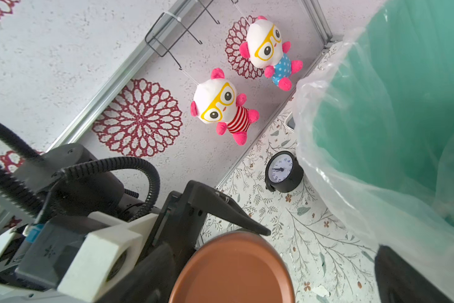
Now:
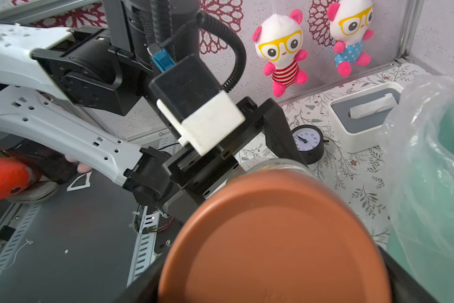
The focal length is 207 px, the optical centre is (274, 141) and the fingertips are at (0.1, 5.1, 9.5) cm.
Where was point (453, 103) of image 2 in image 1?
[330, 91]
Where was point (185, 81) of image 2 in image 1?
[47, 250]
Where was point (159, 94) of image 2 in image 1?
[27, 277]
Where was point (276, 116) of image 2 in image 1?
[199, 195]
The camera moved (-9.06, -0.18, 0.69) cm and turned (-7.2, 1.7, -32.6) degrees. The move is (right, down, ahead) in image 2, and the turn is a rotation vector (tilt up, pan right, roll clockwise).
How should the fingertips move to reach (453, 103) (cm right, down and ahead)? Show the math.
Match in image 1: (330, 91)
Lens distortion: small
Corrected for the turn = (330, 91) rotated by (7.2, -1.7, 32.6) degrees = (351, 102)
Shift in x = 351 − 453 = -102 px
Pixels from centre = 351 − 274 = 77 px
Depth = (focal length × move right − pixels from centre × move ahead) / shift = (207 × (-9.06) − 77 × 0.69) / (-102) = (-1875.42 − 53.13) / (-102) = -1928.55 / (-102) = 18.9 cm
Right of the camera ≈ 16.4 cm
Down from the camera ≈ -3.1 cm
Offset = (right, down, depth) − fingertips = (16.4, -3.1, 18.9) − (0.1, 5.1, 9.5) = (16.3, -8.2, 9.4) cm
Would closing now pinch that exact spot? no
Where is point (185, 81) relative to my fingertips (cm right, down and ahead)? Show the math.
Match in image 1: (47, 250)
Lens distortion: small
Corrected for the turn = (47, 250) rotated by (7.2, -1.7, 32.6) degrees = (21, 83)
Shift in x = 21 − 185 = -164 px
Pixels from centre = 21 − 274 = -253 px
Depth = (focal length × move right − pixels from centre × move ahead) / shift = (207 × (-9.06) − (-253) × 0.69) / (-164) = (-1875.42 − (-174.57)) / (-164) = -1700.85 / (-164) = 10.4 cm
Right of the camera ≈ -4.5 cm
Down from the camera ≈ -2.8 cm
Offset = (right, down, depth) − fingertips = (-4.5, -2.8, 10.4) − (0.1, 5.1, 9.5) = (-4.6, -7.9, 0.9) cm
Would closing now pinch that exact spot? no
